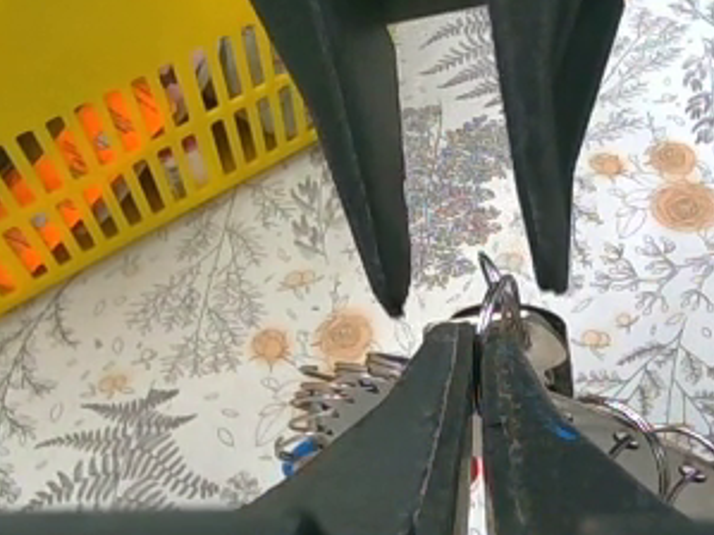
<question>Let me know whether the surface at 118,330 is farther from the camera than 800 mm.</question>
<answer>nope</answer>
<question>Any idea how far the surface at 41,488 is from the surface at 120,225 (millimeters)? Just the number.</question>
<answer>147</answer>
<question>How much further from the camera does the surface at 120,225 appear to be than the surface at 48,70 (millimeters)? Just the number.</question>
<answer>86</answer>
<question>Camera distance of the surface at 108,421 (millimeters)? Just the number.</question>
<answer>485</answer>
<question>Check whether the distance from the camera to the surface at 41,488 is below 260 mm.</question>
<answer>nope</answer>
